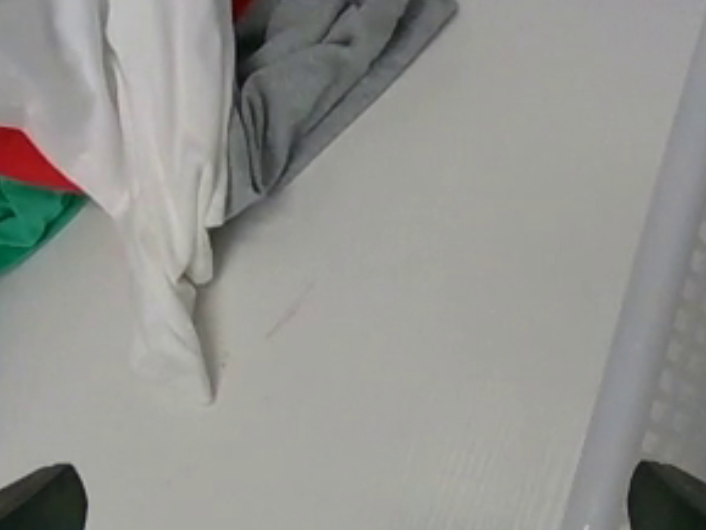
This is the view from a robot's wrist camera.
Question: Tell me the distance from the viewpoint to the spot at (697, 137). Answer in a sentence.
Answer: The camera is 315 mm from the spot at (697, 137).

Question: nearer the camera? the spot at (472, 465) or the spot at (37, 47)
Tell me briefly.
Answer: The spot at (472, 465), by the look of it.

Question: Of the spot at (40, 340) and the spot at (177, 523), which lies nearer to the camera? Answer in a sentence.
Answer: The nearer one is the spot at (177, 523).

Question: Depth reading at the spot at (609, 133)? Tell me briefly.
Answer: 451 mm or so.

